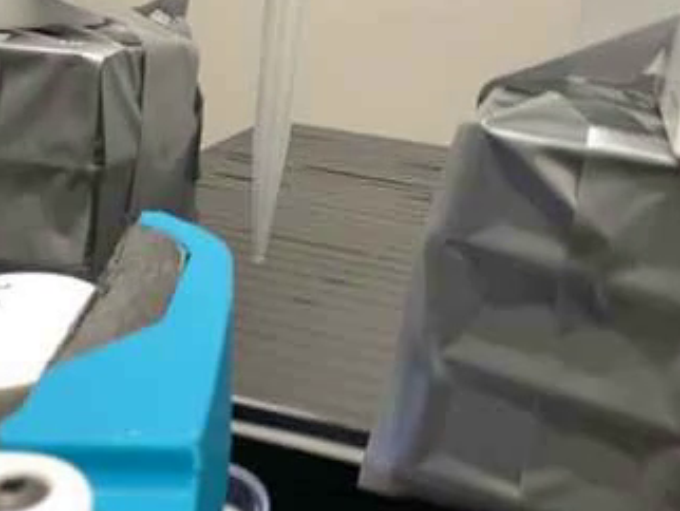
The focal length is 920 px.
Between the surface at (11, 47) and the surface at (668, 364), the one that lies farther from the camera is the surface at (11, 47).
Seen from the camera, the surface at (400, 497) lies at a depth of 31.9 centimeters.
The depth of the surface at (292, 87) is 26.6 centimeters.
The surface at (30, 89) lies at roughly 30.6 centimeters from the camera.
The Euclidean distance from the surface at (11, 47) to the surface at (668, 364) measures 22.8 centimeters.
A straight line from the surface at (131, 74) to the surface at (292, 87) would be 8.8 centimeters long.
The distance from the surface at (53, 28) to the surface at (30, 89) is 5.5 centimeters.
